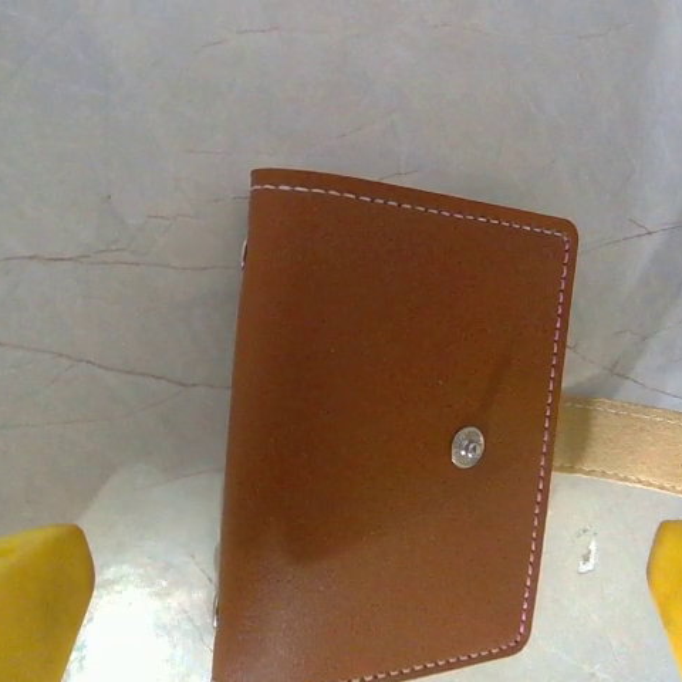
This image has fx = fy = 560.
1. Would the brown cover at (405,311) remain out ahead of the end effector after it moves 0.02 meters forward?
Yes.
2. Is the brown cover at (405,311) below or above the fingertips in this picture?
Above.
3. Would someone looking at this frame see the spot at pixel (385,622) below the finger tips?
Yes.
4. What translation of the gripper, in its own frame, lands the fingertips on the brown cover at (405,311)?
Right by 0.008 meters, up by 0.029 meters and forward by 0.035 meters.
